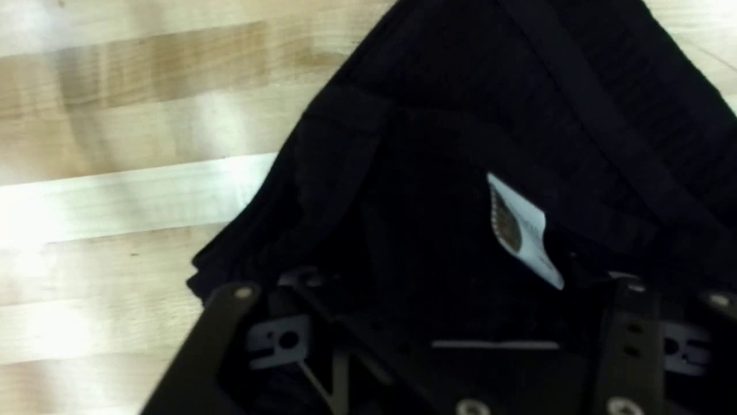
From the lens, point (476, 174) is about 17.3 centimeters away.
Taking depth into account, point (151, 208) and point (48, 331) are 7.6 centimeters apart.
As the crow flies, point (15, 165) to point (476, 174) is 19.5 centimeters.
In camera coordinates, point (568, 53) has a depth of 16.7 centimeters.
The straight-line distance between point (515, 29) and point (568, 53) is 2.3 centimeters.
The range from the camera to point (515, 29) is 16.7 centimeters.
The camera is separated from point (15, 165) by 18.1 centimeters.
